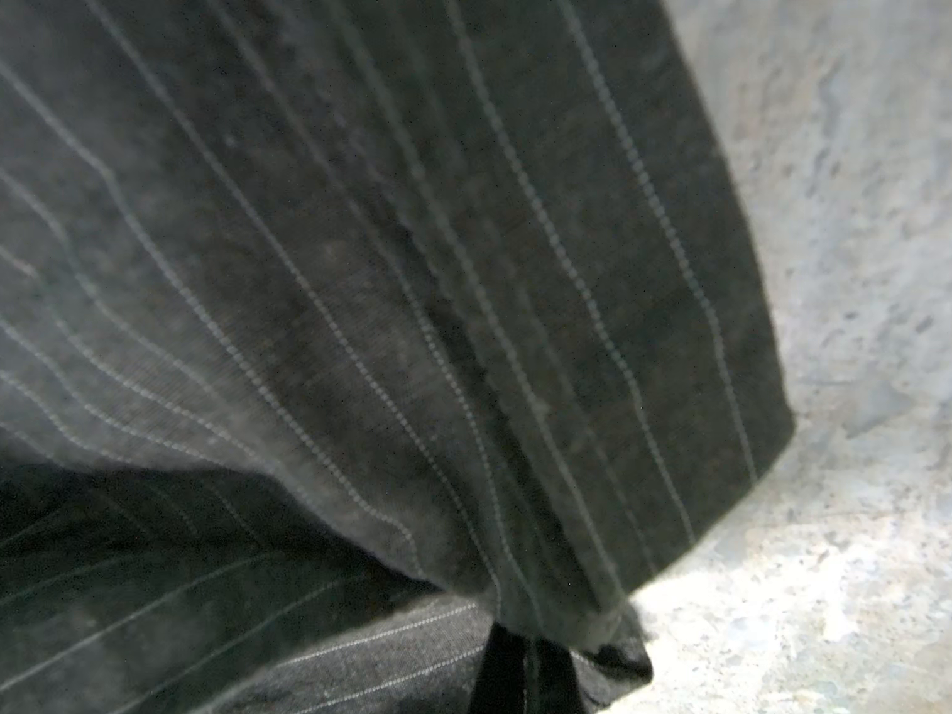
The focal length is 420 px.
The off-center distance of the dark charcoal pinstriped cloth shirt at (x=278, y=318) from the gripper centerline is 1.2 inches to the left.
